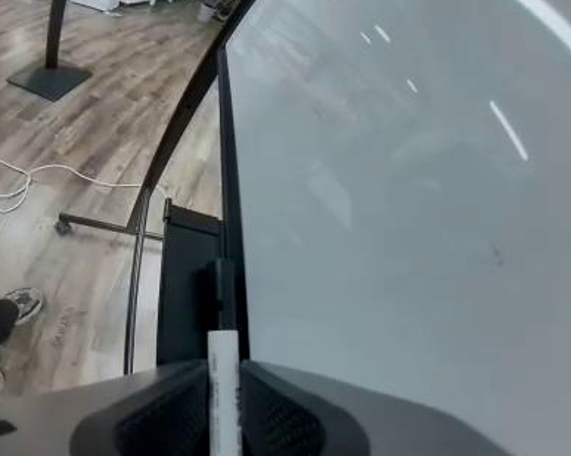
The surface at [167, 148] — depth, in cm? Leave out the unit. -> 48.1
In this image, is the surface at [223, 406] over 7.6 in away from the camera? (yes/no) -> No.
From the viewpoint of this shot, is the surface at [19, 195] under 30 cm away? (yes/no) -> No.
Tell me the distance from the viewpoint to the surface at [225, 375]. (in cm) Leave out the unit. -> 9.9
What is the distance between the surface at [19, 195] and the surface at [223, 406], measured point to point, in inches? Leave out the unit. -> 46.0
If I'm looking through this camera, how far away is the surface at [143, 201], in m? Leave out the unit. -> 0.561
